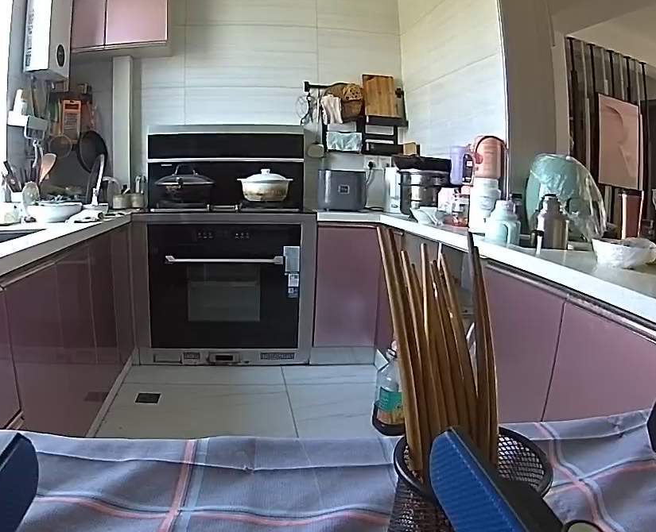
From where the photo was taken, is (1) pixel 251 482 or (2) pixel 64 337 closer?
(1) pixel 251 482

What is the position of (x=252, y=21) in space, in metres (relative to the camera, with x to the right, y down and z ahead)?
(-0.403, -1.514, 2.723)

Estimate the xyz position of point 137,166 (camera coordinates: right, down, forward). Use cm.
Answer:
(-109.8, -60.3, 269.0)

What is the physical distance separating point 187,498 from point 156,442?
0.257 feet

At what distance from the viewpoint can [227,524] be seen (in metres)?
0.298

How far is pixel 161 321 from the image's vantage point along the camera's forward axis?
236.4cm

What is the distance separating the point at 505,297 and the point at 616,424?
0.874 metres

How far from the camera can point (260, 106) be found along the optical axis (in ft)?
9.234

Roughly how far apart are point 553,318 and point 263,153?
2.017 meters

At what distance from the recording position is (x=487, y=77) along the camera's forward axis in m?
1.916

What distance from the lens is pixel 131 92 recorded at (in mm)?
2610

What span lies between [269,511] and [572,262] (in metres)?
1.043

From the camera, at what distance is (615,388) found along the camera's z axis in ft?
2.734

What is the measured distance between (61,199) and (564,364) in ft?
6.796

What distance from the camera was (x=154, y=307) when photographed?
234.2 centimetres

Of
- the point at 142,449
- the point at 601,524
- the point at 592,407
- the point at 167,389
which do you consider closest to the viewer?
the point at 601,524

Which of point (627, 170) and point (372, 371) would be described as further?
point (627, 170)

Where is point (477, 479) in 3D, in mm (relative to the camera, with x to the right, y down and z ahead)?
(31, 41, 87)

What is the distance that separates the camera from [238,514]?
311mm

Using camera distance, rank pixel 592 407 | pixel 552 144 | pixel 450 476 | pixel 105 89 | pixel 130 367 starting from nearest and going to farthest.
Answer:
pixel 450 476, pixel 592 407, pixel 552 144, pixel 130 367, pixel 105 89

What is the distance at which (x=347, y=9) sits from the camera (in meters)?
2.814

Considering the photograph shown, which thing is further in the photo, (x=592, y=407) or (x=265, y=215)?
(x=265, y=215)

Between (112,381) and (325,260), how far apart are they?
1.177 m
